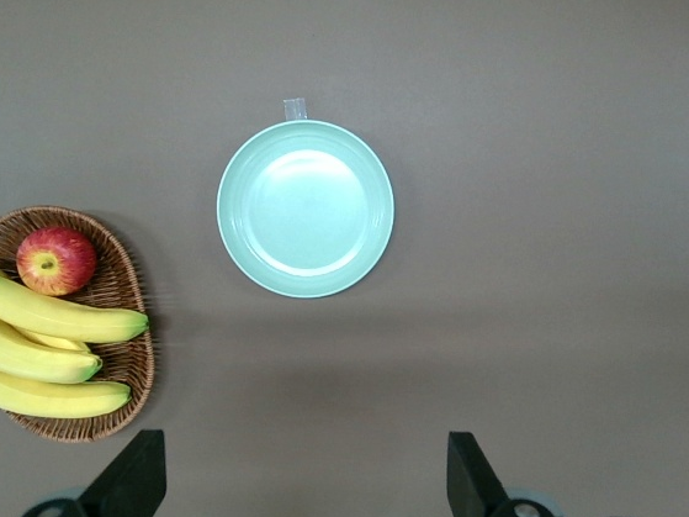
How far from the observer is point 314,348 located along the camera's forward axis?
57.5cm

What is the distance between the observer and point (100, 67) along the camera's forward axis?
54.4cm

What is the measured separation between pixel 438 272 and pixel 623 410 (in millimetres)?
283

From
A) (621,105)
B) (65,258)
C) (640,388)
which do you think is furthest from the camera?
(640,388)

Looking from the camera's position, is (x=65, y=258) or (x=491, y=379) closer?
(x=65, y=258)

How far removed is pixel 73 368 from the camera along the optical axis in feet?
1.639

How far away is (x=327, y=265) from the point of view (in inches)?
21.88

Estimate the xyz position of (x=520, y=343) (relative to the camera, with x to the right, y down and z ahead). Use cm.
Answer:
(21.0, 10.1, 57.0)

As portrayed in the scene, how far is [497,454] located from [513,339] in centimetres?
14.5

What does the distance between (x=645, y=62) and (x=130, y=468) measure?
630 millimetres

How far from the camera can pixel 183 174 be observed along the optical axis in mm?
556

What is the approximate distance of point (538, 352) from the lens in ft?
1.873

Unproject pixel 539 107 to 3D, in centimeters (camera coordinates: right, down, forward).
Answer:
(22.0, -17.0, 54.1)

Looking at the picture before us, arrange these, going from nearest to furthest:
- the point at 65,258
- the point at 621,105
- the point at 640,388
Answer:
the point at 65,258 → the point at 621,105 → the point at 640,388

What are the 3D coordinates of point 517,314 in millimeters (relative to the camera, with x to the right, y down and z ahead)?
(204, 66, 566)

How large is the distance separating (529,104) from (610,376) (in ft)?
1.104

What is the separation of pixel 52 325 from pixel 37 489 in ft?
0.842

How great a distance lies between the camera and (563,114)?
0.541 metres

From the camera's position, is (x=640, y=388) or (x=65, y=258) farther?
(x=640, y=388)

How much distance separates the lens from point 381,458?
1.929 ft

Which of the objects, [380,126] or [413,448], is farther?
[413,448]

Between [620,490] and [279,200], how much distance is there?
546mm

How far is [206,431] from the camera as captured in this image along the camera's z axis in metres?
0.588
